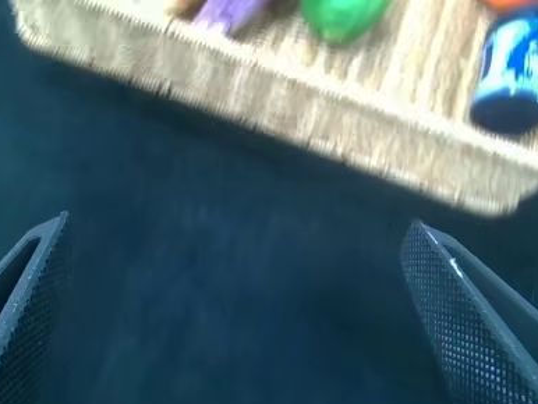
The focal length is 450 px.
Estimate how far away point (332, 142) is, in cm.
31.6
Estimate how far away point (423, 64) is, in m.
0.349
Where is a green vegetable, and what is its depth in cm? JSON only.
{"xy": [342, 28], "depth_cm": 31.8}
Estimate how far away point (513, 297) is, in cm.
9.4
